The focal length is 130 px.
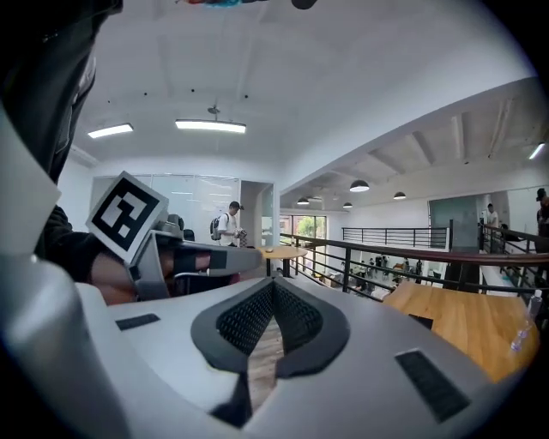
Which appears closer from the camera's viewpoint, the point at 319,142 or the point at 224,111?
the point at 319,142

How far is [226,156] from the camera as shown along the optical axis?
2976mm

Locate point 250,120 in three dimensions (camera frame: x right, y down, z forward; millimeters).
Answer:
(-588, -2216, 2575)

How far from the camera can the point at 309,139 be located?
224.1 cm

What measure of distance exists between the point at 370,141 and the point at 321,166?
882 millimetres

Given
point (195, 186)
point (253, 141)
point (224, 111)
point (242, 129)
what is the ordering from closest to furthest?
point (242, 129), point (224, 111), point (195, 186), point (253, 141)

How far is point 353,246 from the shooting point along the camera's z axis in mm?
1453

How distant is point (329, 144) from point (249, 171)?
6.799 ft

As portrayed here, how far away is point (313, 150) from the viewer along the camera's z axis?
2131mm

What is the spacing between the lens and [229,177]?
9.818 feet

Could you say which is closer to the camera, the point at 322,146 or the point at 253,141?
the point at 322,146

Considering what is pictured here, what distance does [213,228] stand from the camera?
2.742m

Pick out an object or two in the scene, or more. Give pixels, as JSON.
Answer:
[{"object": "table", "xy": [468, 321]}]

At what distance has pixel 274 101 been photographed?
2128 millimetres

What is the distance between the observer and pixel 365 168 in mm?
4514

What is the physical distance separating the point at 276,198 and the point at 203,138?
2470 millimetres

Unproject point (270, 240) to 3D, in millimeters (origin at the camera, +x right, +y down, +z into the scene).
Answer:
(-128, 653, 3401)

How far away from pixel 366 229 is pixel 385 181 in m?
2.696
